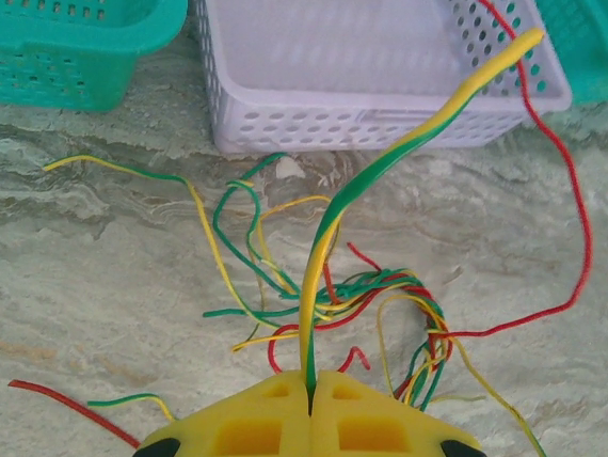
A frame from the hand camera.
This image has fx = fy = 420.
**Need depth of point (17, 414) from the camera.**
~20.7 cm

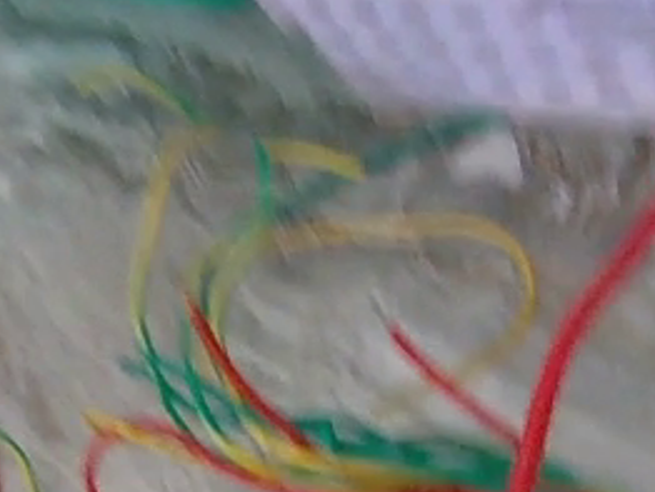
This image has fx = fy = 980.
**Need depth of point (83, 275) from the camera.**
~34.9 cm

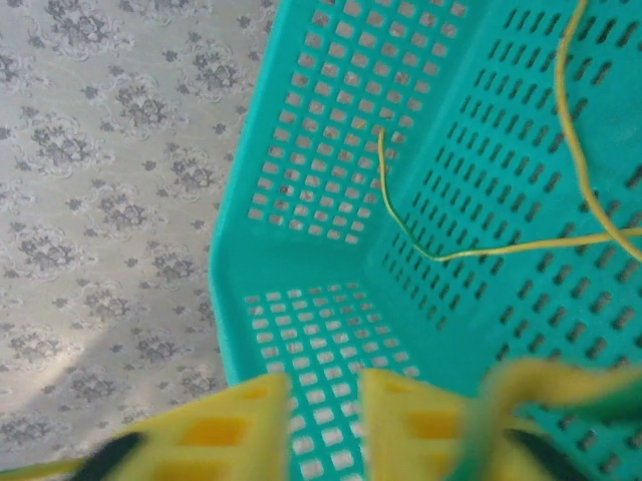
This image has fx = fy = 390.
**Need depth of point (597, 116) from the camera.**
~16.0 cm

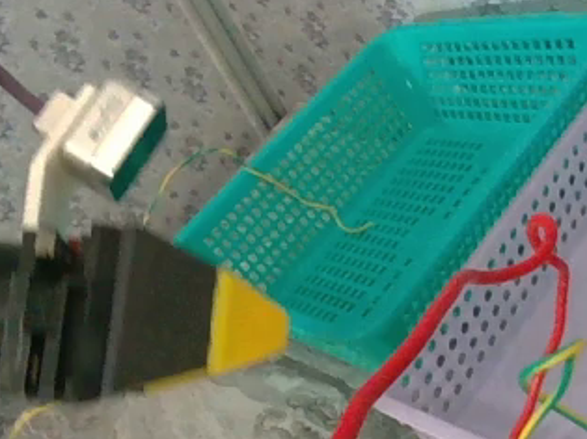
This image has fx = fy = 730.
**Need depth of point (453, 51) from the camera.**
~70.2 cm

